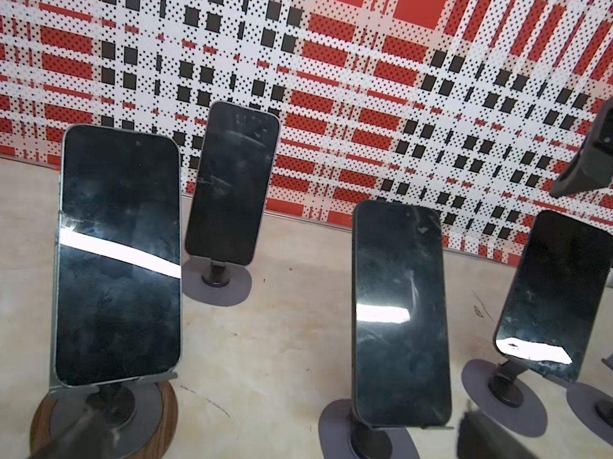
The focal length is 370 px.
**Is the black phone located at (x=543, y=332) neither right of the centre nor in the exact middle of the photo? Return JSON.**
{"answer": "no"}

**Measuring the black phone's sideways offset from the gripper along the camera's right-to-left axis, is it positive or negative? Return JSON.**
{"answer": "negative"}

